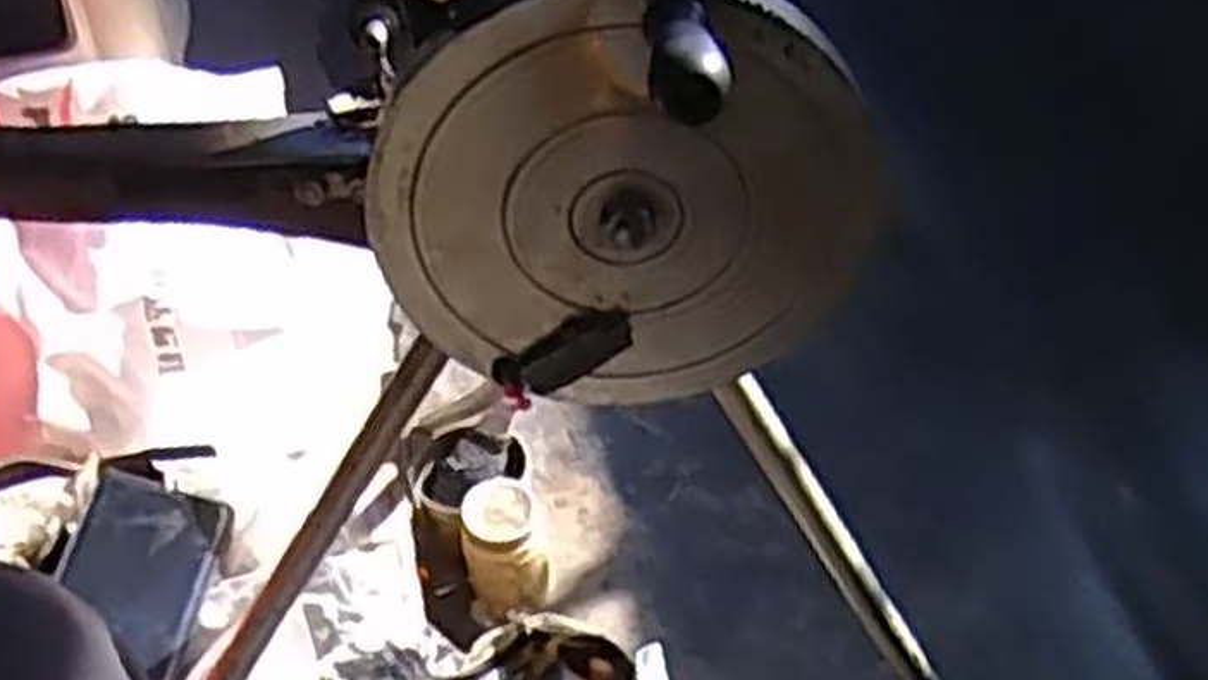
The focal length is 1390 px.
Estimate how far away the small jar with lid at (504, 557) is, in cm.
85.9
